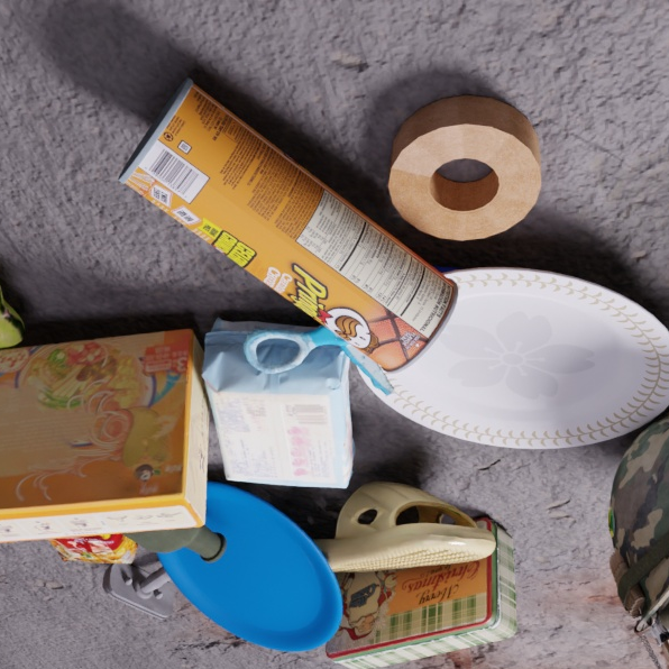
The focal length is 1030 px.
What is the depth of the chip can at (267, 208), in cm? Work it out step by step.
Opposite edges: (149, 129), (436, 334)
Actual span across the view ≈ 22.4 cm
Span in pixels = √((436 - 149)² + (334 - 129)²) = 353 px
Distance from the camera = focal length × actual span / span in pixels = 1030 × 22.4 / 353 = 65.4 cm
